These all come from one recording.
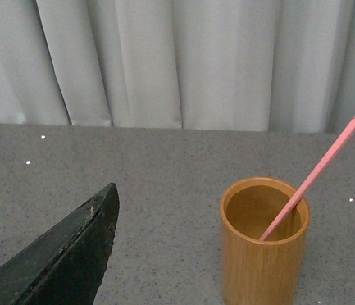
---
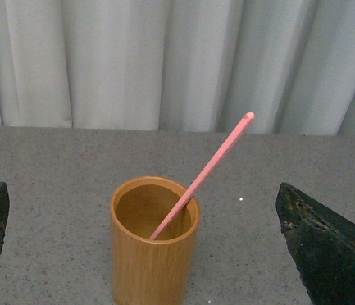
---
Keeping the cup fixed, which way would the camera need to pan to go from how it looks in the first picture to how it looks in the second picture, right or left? Right.
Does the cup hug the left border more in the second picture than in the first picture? Yes.
